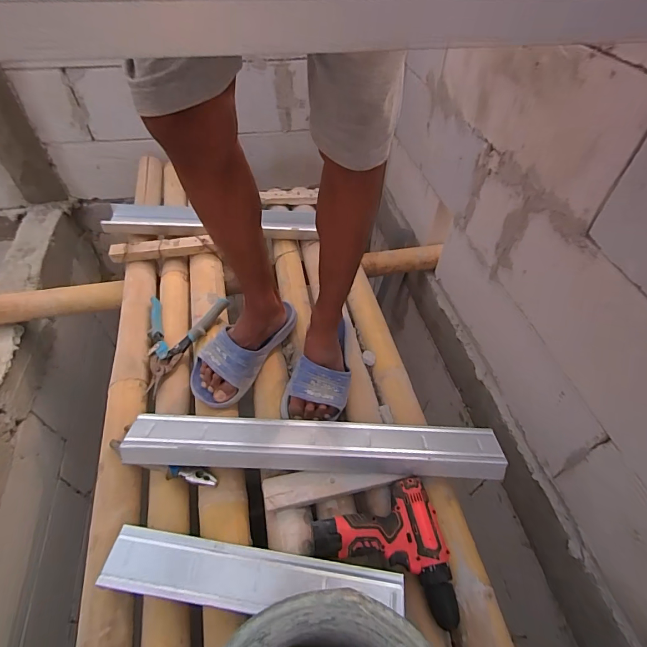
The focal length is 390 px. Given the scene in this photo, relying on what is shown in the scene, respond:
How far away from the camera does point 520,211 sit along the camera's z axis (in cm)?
72.1

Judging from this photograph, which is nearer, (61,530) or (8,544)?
(8,544)

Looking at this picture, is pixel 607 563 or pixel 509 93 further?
pixel 509 93

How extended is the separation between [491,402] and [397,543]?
442 mm

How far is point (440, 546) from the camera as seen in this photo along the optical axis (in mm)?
552

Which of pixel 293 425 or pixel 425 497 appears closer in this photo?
pixel 425 497

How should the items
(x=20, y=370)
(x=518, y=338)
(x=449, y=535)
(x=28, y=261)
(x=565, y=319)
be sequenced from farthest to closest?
(x=28, y=261) → (x=20, y=370) → (x=518, y=338) → (x=565, y=319) → (x=449, y=535)

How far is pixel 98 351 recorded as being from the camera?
1.355 metres

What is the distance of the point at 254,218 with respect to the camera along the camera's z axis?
586mm

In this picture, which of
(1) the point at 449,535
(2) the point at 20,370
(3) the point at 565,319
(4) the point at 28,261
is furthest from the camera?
(4) the point at 28,261

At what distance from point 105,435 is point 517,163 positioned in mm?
882

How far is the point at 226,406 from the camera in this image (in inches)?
28.08

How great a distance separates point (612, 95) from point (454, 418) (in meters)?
0.767

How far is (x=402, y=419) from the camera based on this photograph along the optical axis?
2.336 ft

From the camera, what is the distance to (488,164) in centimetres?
80.1

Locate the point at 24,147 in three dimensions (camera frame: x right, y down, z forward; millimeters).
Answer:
(-914, -539, 1192)

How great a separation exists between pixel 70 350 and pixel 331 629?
1.147m

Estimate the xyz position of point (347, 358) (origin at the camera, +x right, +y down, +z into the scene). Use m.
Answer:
(0.047, 0.069, 0.765)

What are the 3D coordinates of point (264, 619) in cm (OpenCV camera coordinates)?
(-6.0, 29.9, 39.4)

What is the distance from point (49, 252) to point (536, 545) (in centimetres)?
146.5

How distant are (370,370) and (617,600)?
539mm

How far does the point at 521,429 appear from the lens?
0.805 meters

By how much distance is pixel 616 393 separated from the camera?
0.593m
